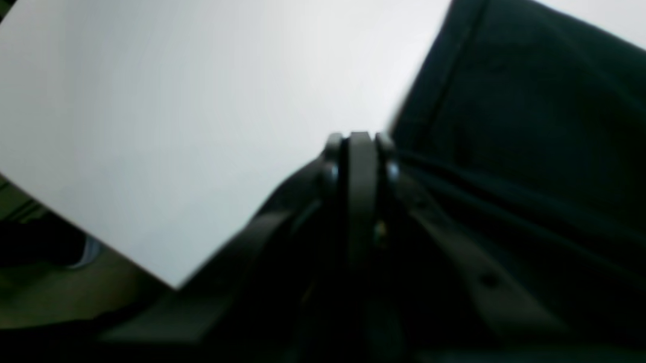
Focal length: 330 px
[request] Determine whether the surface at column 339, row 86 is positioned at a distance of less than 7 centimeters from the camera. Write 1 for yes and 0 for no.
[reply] 0
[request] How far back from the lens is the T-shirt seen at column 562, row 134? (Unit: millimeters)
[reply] Approximately 152 millimeters
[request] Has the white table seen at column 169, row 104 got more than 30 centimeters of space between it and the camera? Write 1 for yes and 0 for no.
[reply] 0
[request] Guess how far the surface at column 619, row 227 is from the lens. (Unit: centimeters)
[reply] Approximately 14 centimeters
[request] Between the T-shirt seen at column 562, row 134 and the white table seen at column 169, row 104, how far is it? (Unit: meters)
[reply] Approximately 0.20 meters
